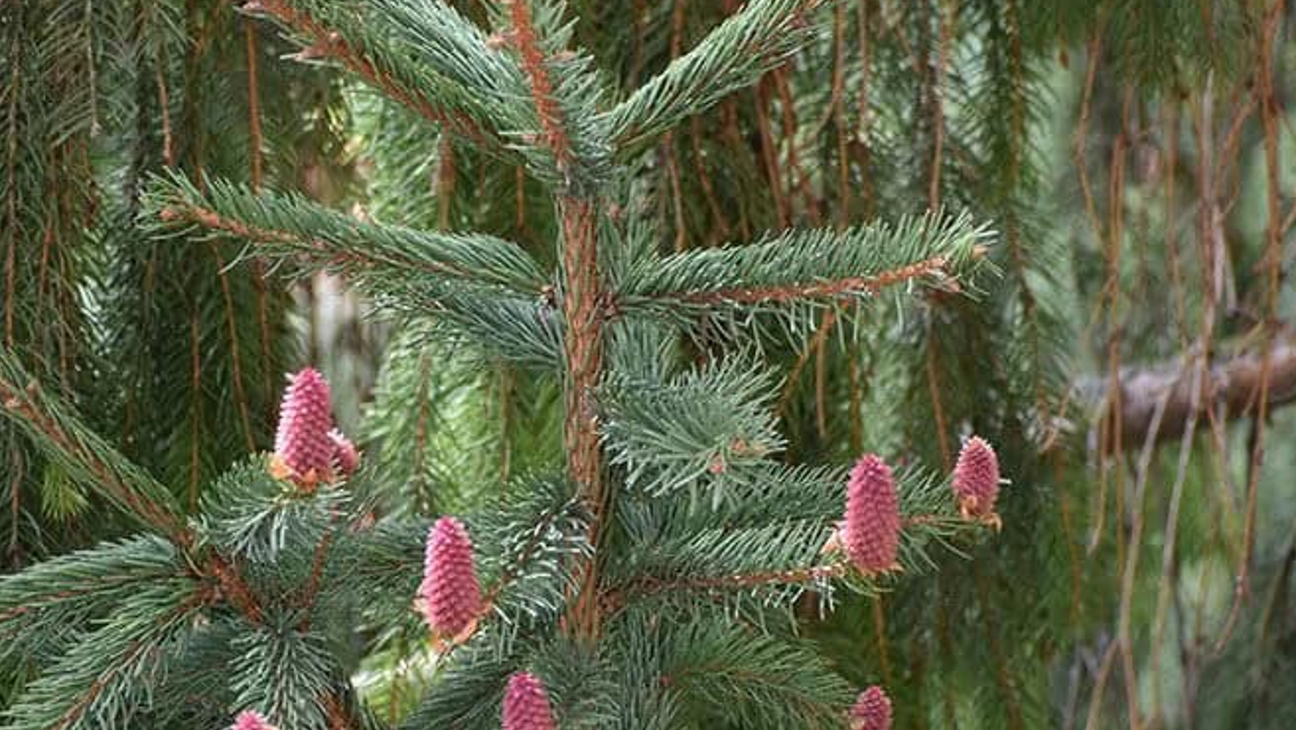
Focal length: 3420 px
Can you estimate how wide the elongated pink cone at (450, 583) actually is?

0.02 m

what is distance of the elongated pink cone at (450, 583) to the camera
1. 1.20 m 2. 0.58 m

1.

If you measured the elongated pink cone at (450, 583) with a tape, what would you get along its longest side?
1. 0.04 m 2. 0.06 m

1.

